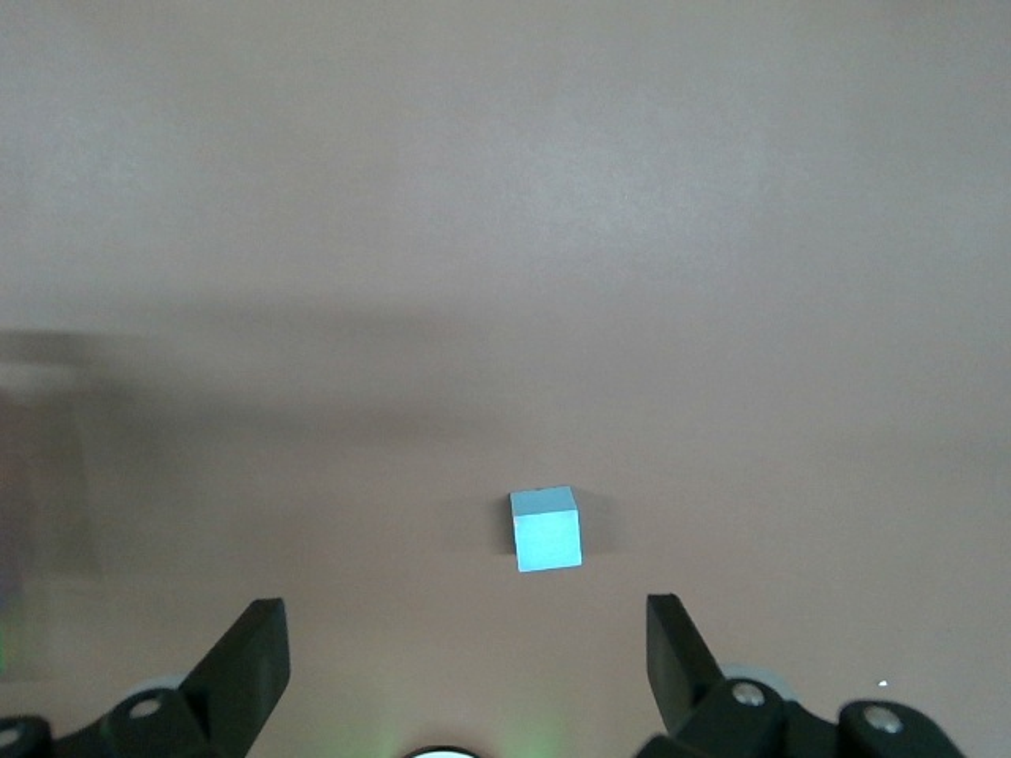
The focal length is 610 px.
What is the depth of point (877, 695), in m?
0.70
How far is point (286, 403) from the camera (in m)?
0.60
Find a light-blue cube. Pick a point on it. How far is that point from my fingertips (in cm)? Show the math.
Where the fingertips would meet: at (469, 604), depth: about 16.4 cm
Light-blue cube: at (545, 529), depth: about 58.5 cm
Ahead = object depth - fingertip depth = 58.5 - 16.4 = 42.1 cm
Right of the fingertips: about 4.5 cm
Down from the fingertips: about 8.2 cm
Distance = sqrt(ahead^2 + right^2 + down^2) = sqrt(42.1^2 + 4.5^2 + 8.2^2) = 43.1 cm
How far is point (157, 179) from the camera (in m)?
0.55
